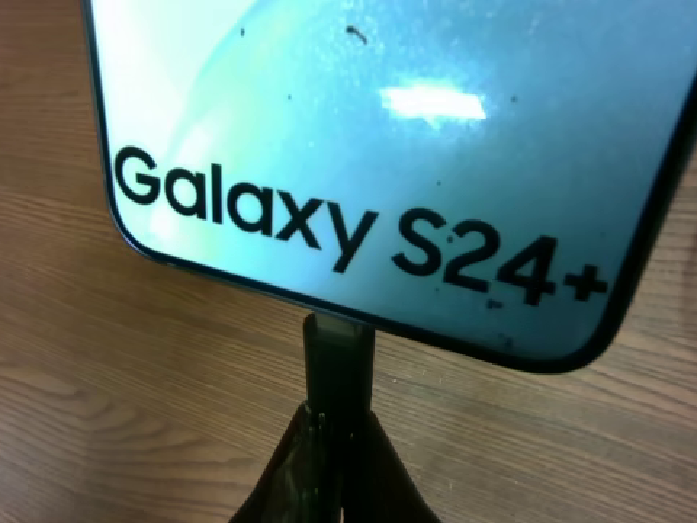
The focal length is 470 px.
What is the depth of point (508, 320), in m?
0.061
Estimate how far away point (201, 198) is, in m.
0.069
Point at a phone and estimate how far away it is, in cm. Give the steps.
Location: (402, 160)
Edge pixels: (106, 185), (674, 185)
Apparent size = 674 - 106 = 568 px
True size ≈ 7.5 cm
Depth = focal length * true size / apparent size = 470 * 7.5 / 568 = 6.2 cm
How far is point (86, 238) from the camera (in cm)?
45.7
